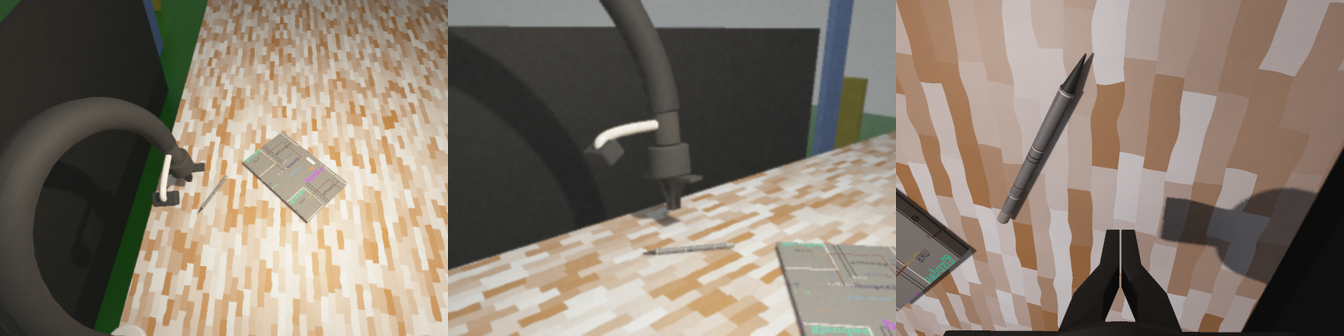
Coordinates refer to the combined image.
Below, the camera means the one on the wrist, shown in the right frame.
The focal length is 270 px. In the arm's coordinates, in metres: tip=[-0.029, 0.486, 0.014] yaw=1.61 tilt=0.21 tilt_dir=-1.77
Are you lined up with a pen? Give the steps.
Pen: pixel (1042, 142)
Spot straight below the gripper: (1132, 197)
Gap right in the image: about -0.053 m
Gap up in the image: about 0.037 m
Image right, in the arm's axes = (cos(yaw), sin(yaw)) = (cos(1.61), sin(1.61)) = (-0.039, 0.999)
Image up, in the arm's axes = (-sin(yaw), cos(yaw)) = (-0.999, -0.039)
Move = gap right * image right + gap up * image up = -0.053 * (-0.039, 0.999) + 0.037 * (-0.999, -0.039) = (-0.035, -0.054) m
Goal = tip + move = (-0.029, 0.486) + (-0.035, -0.054) = (-0.064, 0.432) m
Distance to move = sqrt((-0.035)^2 + (-0.054)^2) = 0.064 m
Lined up (within 0.02 m)? 0.064 >= 0.02, so no
